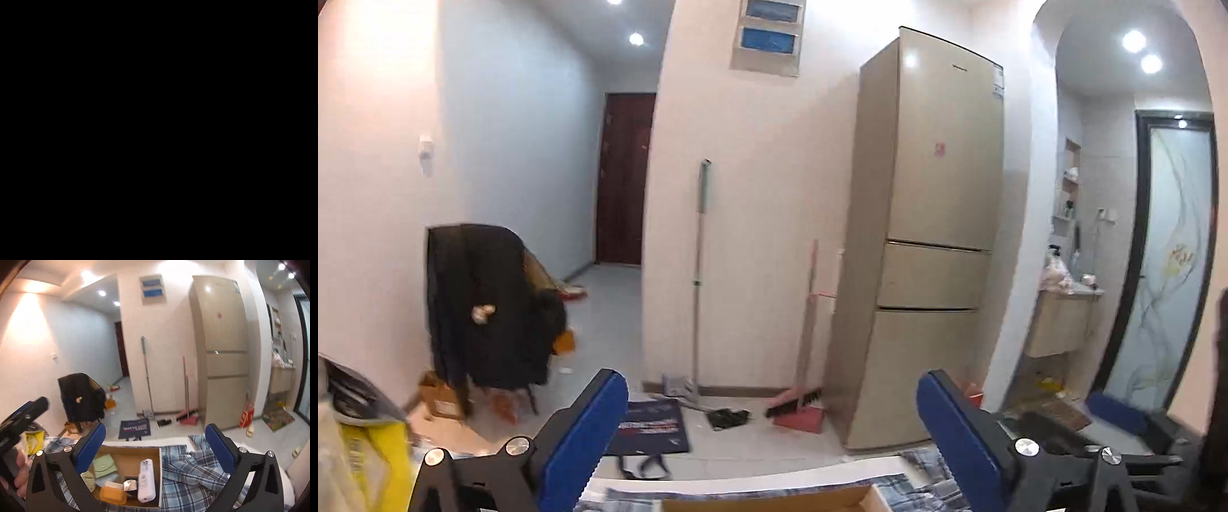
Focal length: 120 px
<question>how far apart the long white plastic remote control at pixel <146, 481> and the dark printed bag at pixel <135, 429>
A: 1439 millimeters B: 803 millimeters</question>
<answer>A</answer>
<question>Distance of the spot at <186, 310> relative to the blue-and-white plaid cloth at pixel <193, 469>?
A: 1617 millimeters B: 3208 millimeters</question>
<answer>A</answer>
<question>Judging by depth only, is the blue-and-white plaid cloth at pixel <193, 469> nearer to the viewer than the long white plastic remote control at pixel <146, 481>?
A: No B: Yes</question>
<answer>A</answer>
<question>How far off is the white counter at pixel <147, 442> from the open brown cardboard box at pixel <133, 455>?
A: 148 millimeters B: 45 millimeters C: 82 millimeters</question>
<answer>C</answer>
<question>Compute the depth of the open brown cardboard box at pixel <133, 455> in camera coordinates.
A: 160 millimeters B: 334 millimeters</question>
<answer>B</answer>
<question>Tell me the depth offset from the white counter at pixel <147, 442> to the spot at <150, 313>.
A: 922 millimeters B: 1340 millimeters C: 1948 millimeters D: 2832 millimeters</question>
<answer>A</answer>
